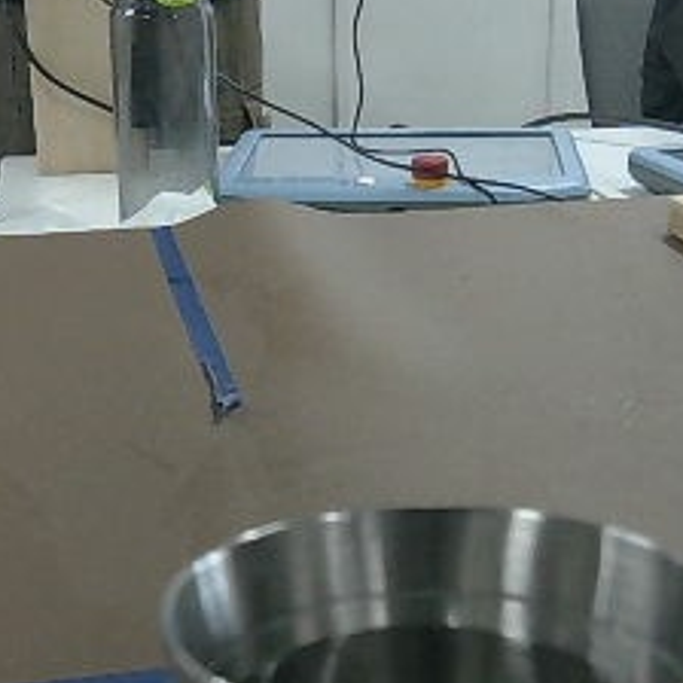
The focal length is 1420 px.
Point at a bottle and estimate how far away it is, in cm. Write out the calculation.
Position in the image: (160, 19)
Opposite edges: (113, 68), (213, 64)
Size in the image = √((213 − 113)² + (68 − 64)²) = 100 px
Actual size ≈ 6.6 cm
Depth = focal length × actual size ÷ size in the image = 1420 × 6.6 ÷ 100 = 93.7 cm
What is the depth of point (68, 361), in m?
0.520
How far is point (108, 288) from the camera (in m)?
0.605
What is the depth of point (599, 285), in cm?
60.3
